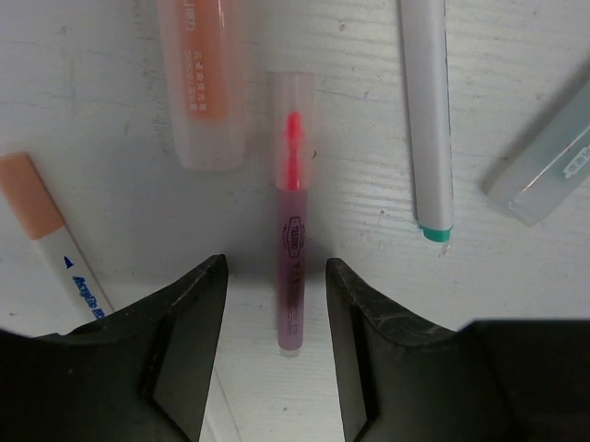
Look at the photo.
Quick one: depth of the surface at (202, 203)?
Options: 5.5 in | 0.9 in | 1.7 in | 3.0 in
5.5 in
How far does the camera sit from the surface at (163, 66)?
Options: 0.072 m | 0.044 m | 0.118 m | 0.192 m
0.118 m
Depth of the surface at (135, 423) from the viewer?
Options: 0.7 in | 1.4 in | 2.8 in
2.8 in
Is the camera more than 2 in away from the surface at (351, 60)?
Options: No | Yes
Yes
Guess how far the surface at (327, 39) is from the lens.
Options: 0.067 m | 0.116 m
0.116 m
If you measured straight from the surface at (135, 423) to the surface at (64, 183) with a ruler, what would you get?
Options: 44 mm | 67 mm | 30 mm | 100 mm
100 mm
